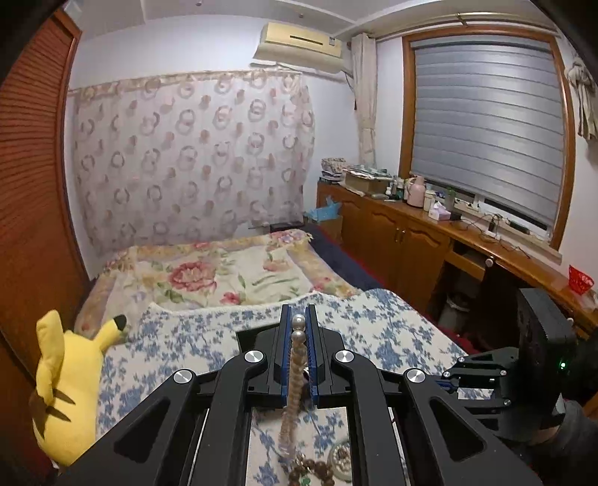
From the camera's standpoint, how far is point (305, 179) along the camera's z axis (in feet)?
7.497

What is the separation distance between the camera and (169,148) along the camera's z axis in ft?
5.157

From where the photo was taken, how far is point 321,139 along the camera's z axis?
2.157 meters

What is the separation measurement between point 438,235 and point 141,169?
2296 mm

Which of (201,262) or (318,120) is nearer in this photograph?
(201,262)

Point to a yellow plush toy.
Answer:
(67, 378)

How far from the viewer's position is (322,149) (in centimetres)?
221.4

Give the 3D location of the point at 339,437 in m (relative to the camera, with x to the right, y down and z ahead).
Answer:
(0.057, 0.254, 0.241)

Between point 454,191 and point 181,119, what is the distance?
2.320 metres

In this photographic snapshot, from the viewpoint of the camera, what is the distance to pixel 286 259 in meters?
1.282

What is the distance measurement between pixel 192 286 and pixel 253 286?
0.973 feet

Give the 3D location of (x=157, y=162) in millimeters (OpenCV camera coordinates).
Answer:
(-1193, -781, 1569)

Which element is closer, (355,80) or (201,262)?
(201,262)

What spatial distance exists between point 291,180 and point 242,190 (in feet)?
1.622

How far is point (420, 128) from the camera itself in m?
1.598

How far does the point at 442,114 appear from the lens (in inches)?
53.22

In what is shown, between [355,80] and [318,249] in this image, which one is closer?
[318,249]

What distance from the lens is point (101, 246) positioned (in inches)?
61.20
